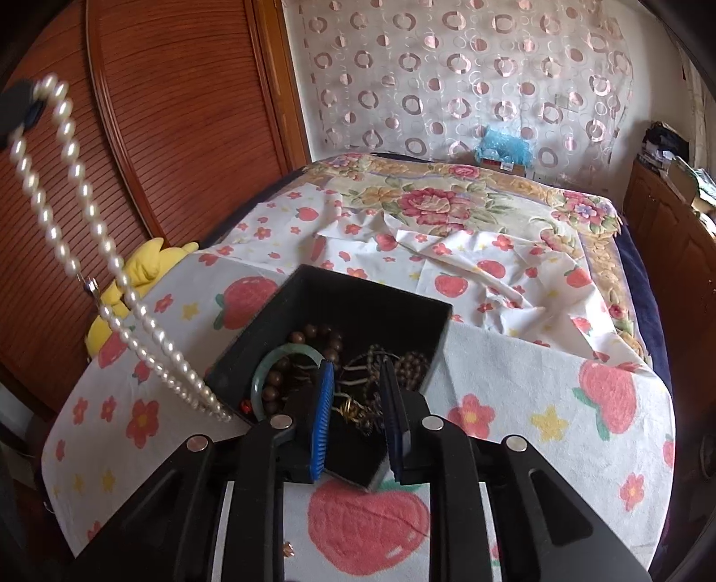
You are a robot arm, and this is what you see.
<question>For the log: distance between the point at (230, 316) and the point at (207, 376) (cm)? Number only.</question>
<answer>12.6</answer>
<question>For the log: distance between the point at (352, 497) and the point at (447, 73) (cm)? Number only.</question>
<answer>198.4</answer>
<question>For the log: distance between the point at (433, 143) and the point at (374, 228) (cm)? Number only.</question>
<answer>128.0</answer>
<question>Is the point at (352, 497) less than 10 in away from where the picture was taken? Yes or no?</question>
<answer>yes</answer>
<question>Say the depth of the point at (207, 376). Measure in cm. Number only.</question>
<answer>15.9</answer>
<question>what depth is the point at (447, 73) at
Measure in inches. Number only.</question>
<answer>50.4</answer>
